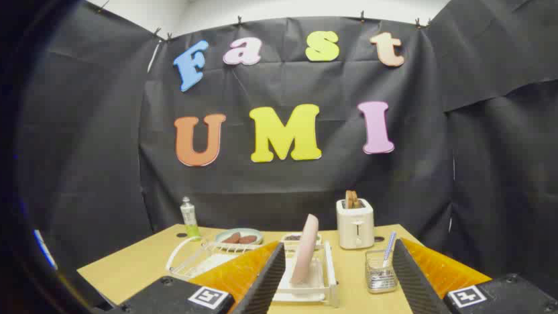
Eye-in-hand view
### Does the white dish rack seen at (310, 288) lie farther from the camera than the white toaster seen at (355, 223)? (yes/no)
No

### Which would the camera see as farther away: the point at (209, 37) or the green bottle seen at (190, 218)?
point at (209, 37)

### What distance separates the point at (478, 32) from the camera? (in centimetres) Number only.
49.3

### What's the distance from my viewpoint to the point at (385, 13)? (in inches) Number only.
40.9

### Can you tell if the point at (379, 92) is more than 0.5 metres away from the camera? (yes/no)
Yes

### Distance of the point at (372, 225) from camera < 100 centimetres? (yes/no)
Yes

